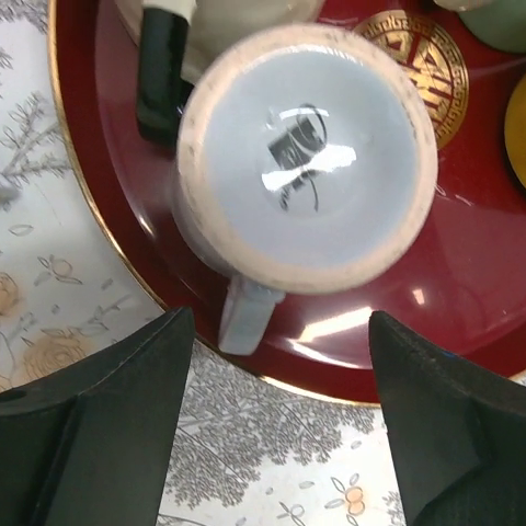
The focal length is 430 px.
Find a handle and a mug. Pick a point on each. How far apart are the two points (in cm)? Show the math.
Handle: at (250, 304), depth ~ 14.0 cm
Mug: at (306, 169), depth ~ 11.3 cm
Difference in the image plane ~ 4.1 cm
Depth difference = 14.0 - 11.3 = 2.7 cm
Total distance = sqrt(difference in the image plane**2 + depth difference**2) = sqrt(4.1**2 + 2.7**2) = 4.9 cm
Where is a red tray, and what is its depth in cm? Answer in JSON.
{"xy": [503, 278], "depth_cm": 22.5}
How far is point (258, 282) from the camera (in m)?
0.108
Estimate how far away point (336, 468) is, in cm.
22.6
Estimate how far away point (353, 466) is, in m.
0.227
